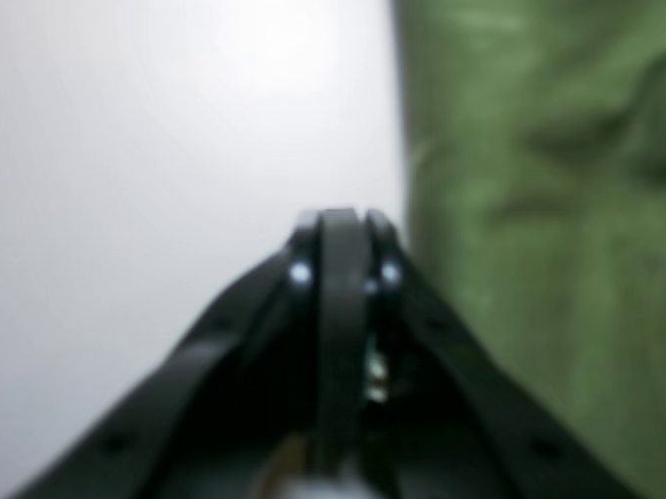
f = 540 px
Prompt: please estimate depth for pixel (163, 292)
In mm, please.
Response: 111

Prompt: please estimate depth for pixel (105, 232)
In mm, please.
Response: 112

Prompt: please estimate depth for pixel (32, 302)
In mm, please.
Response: 110

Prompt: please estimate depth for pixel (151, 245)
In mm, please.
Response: 112

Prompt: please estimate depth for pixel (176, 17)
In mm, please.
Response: 118

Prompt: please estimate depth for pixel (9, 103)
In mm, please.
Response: 113

